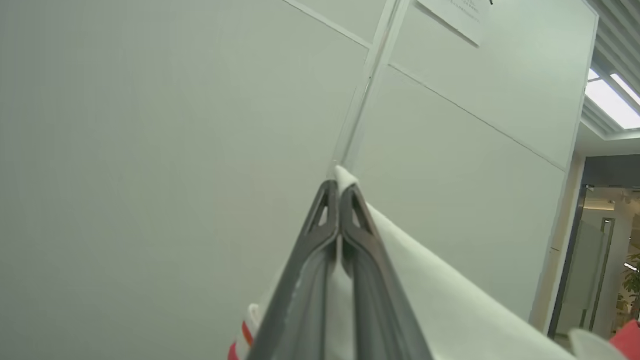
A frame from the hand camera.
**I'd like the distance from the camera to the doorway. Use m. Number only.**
2.947

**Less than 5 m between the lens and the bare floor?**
No bare floor in this image

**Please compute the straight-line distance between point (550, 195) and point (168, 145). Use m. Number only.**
1.330

